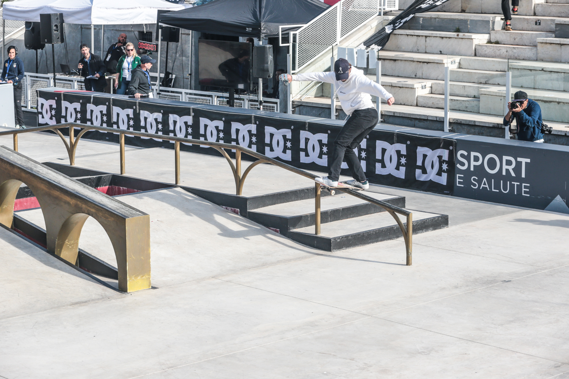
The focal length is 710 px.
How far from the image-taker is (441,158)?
12195 millimetres

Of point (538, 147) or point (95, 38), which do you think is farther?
point (95, 38)

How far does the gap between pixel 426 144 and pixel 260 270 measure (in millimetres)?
4932

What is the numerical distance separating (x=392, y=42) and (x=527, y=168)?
9.18m

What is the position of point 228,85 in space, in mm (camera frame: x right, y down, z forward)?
(-1537, -2851, 19438)

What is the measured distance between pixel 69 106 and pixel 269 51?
5.47 meters

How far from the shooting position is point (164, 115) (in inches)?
629

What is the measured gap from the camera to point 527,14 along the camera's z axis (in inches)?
742

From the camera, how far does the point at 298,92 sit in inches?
728

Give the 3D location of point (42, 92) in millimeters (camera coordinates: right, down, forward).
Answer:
(-6274, -2514, 18484)

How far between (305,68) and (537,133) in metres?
8.57

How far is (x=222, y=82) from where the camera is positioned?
64.6 feet

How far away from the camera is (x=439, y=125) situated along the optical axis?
1574cm

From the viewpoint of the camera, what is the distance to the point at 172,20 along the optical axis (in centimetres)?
1928

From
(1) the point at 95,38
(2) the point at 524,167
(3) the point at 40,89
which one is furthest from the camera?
(1) the point at 95,38

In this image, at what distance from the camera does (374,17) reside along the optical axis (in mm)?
20797

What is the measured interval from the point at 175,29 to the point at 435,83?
8.53 metres

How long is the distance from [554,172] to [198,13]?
11.4 meters

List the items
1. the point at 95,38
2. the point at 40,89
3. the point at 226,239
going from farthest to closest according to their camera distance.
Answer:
1. the point at 95,38
2. the point at 40,89
3. the point at 226,239

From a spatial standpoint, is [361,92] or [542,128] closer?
[361,92]

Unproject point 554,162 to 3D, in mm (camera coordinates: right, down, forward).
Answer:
(4131, -415, 10891)

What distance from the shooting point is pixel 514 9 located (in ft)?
61.4
